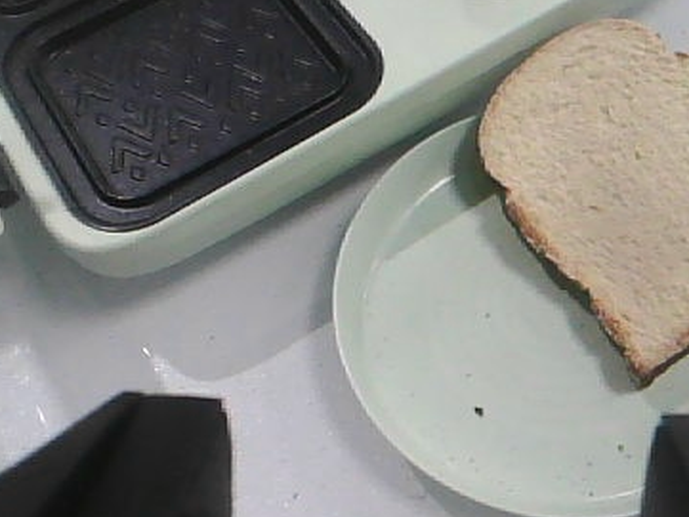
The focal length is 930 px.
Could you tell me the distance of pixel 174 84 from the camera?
400 millimetres

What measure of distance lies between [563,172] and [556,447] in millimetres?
113

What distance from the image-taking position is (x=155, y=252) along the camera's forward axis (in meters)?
0.369

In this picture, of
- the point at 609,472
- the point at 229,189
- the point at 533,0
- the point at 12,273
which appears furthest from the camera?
the point at 12,273

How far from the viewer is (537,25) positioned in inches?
15.46

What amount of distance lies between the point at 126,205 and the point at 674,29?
0.894 feet

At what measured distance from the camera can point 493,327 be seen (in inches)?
14.93

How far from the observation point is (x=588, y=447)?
1.141 ft

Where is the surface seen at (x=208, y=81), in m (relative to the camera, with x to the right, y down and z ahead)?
(-0.056, -0.074, 0.398)

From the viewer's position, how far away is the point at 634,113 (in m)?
0.382

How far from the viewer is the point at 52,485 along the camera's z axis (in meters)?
0.091

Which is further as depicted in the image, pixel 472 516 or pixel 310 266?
pixel 310 266

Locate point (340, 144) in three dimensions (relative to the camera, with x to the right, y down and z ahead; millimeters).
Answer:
(-1, -46, 381)

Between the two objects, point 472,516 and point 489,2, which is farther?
point 489,2

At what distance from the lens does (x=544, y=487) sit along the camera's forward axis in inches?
13.44

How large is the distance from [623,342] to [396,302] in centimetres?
9.5

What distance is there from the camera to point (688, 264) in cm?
35.8

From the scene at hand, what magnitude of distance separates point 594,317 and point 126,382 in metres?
0.193

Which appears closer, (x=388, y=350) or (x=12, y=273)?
(x=388, y=350)

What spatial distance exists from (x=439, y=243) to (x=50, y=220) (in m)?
0.154

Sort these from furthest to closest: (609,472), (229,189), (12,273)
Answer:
1. (12,273)
2. (229,189)
3. (609,472)

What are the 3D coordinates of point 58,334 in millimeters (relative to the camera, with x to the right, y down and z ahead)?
(-119, 32, 412)

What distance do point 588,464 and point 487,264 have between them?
0.095m
